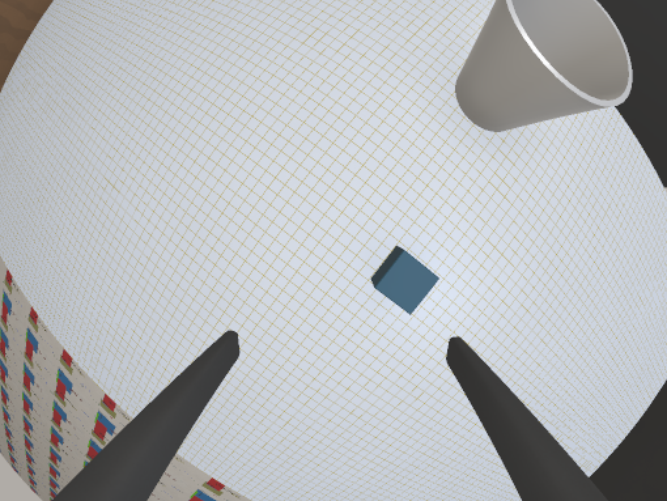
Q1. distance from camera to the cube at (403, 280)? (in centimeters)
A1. 17.5cm

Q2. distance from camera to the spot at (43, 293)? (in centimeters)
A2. 22.1cm

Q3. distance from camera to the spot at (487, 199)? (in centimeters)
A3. 19.5cm

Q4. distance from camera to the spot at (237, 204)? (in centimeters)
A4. 20.3cm

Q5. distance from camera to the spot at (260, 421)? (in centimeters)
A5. 22.1cm

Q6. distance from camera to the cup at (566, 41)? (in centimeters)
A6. 11.3cm

